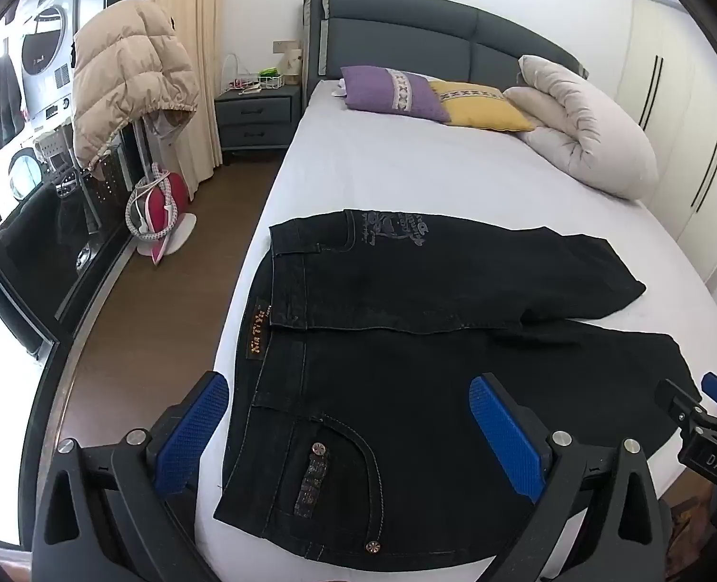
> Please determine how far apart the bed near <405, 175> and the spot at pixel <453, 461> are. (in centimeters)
Approx. 57.0 cm.
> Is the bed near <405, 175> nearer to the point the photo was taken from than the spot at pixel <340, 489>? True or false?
False.
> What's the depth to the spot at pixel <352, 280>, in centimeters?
Approx. 34.4 cm.
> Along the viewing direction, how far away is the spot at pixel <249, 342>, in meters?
Approx. 0.267 m.
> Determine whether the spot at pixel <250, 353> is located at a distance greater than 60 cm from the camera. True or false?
False.
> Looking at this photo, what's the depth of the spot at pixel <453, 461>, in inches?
Approx. 8.3 in.
